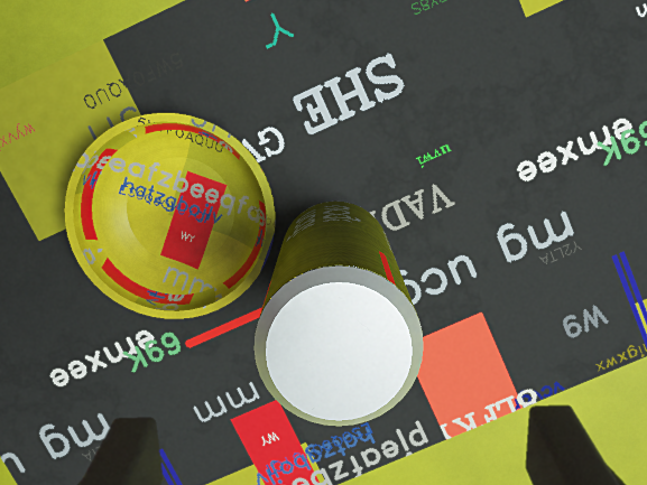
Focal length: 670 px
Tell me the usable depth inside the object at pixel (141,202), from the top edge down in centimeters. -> 2.2cm
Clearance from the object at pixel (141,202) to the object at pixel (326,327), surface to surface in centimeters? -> 0.4cm
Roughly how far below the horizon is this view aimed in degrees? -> 77 deg
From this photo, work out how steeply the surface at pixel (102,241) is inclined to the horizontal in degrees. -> 45 deg
